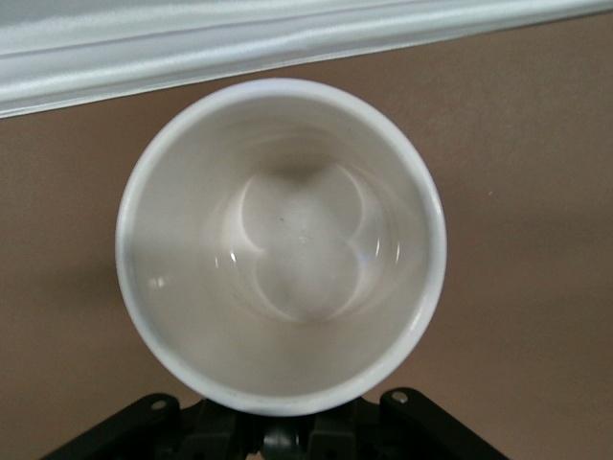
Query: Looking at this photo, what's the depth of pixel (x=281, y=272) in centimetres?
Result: About 19.9cm.
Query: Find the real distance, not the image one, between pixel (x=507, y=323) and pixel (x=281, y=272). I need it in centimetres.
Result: Estimated: 17.1cm.
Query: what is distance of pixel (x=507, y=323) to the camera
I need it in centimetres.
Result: The depth is 25.9cm.
